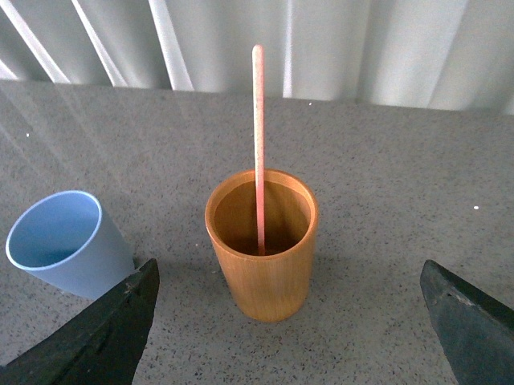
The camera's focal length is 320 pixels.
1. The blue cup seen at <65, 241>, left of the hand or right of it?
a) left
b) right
a) left
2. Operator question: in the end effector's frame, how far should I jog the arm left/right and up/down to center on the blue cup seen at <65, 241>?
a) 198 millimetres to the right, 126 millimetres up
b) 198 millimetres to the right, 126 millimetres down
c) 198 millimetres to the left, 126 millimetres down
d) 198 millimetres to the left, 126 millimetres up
c) 198 millimetres to the left, 126 millimetres down
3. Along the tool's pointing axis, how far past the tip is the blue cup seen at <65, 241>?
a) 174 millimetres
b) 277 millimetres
a) 174 millimetres
